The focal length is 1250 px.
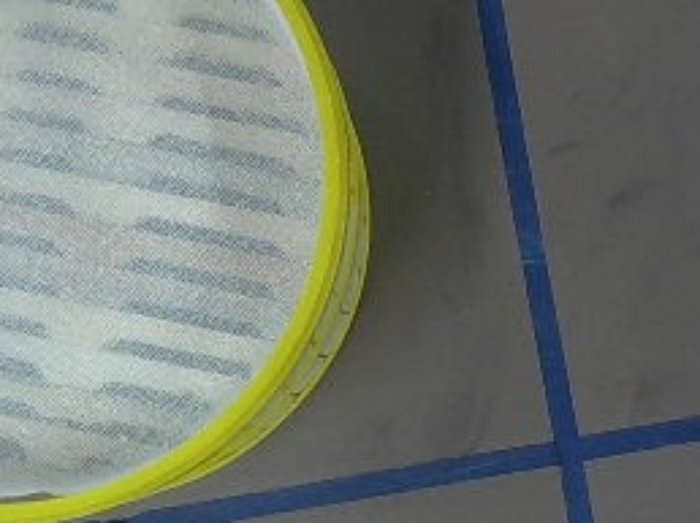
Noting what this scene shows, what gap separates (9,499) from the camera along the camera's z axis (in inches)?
15.81

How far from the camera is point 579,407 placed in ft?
1.609

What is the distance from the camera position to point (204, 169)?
0.422 metres

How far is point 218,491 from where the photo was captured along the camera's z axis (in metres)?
0.497

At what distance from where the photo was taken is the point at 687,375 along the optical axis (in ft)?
1.604

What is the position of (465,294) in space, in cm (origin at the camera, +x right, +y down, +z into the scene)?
(4.6, 1.3, 49.8)

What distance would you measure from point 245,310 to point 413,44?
0.492ft

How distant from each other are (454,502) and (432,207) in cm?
11.8

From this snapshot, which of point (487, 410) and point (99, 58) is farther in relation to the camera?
point (487, 410)

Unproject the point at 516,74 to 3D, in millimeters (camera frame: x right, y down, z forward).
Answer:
(66, -74, 505)

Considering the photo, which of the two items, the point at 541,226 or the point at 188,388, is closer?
the point at 188,388

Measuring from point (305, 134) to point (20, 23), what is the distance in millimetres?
102

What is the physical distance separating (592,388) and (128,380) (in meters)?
0.184

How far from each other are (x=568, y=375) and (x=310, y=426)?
0.343 feet

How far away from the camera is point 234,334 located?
418 mm

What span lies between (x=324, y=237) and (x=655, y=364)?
0.168m

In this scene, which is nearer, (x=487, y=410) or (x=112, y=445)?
(x=112, y=445)

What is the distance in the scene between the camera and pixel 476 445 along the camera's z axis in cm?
49.2

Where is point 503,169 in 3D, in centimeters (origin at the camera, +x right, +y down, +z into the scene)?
(6.1, -3.6, 50.2)

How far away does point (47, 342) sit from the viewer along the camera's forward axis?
0.423m

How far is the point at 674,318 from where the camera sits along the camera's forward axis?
492 millimetres
